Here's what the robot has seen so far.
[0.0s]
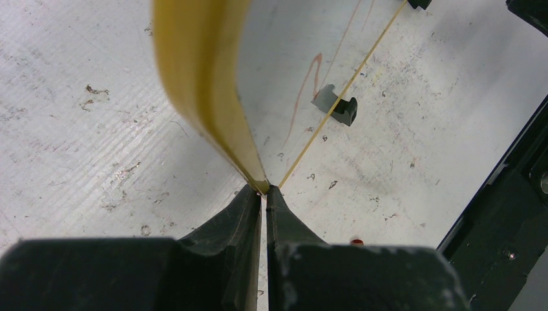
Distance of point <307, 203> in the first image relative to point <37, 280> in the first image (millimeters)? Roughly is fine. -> roughly 237 mm
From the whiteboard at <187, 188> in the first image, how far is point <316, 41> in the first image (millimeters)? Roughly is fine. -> Looks like 170 mm.
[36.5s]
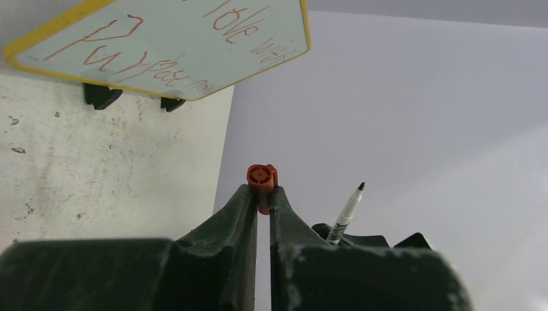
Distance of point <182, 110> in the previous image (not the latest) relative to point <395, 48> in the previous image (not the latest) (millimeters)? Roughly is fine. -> Close to 212 mm.
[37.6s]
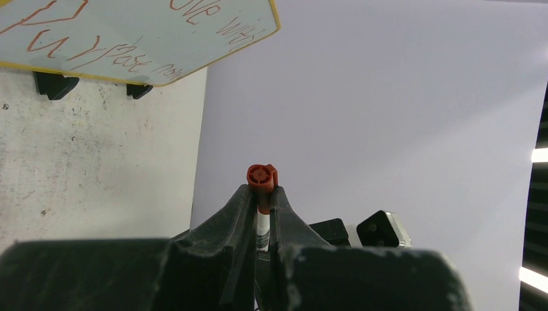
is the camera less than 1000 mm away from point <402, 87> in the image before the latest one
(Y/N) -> Y
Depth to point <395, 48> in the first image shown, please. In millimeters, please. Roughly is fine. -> About 273 mm from the camera.
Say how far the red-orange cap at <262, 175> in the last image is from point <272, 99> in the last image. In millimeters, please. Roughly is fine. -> 674 mm
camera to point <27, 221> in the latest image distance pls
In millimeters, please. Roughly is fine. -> Close to 261 mm.
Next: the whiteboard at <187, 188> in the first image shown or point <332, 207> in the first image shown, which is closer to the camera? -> The whiteboard at <187, 188> in the first image shown is closer.
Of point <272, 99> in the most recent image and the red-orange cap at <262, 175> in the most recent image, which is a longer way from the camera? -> It's point <272, 99> in the most recent image.
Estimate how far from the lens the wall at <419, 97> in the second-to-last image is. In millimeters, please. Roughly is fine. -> 754 mm, roughly.
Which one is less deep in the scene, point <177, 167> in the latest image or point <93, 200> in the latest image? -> Going with point <93, 200> in the latest image.
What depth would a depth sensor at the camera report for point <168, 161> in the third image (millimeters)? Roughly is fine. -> Close to 546 mm.
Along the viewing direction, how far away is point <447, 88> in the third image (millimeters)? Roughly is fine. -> Close to 746 mm.
